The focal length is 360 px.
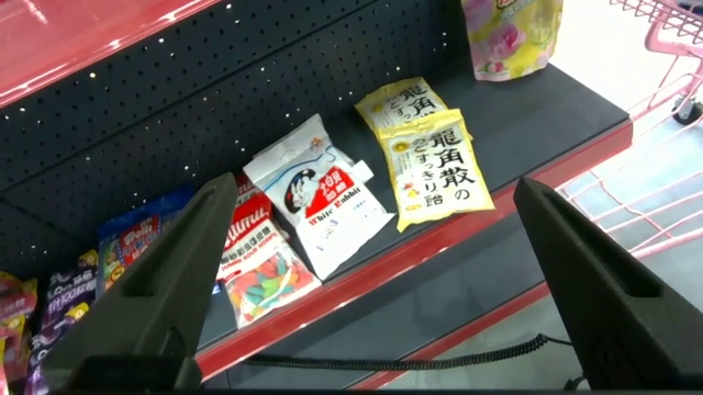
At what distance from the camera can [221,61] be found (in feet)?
1.71

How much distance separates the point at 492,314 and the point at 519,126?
437 mm

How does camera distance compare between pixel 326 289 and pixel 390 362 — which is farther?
pixel 390 362

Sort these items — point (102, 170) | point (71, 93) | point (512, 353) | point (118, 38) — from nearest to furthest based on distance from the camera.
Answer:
1. point (118, 38)
2. point (71, 93)
3. point (102, 170)
4. point (512, 353)

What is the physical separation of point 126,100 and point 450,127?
47.5 cm

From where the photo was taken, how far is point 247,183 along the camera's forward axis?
0.61 meters

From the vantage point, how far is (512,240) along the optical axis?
2.823 ft

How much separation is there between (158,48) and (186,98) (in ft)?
0.25

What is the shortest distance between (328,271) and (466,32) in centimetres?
48.4

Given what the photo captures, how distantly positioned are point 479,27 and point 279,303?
1.701ft

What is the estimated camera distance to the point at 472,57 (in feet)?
1.98

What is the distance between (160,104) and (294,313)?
360mm

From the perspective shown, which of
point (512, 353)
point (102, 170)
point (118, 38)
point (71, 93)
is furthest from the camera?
point (512, 353)

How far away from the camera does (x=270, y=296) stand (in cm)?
49.3

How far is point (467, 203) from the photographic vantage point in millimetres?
485

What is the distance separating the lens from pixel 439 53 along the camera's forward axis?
65.3 centimetres

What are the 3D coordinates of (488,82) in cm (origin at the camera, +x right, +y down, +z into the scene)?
(23.7, -21.4, 62.4)

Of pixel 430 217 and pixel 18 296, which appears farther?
pixel 18 296

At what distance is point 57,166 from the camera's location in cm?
53.0

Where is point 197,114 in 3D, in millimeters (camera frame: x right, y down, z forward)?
(-239, -142, 558)

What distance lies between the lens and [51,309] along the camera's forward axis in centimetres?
57.7

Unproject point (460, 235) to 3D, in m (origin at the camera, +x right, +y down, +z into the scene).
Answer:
(0.156, 0.041, 0.514)

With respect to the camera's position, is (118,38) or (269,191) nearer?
(118,38)
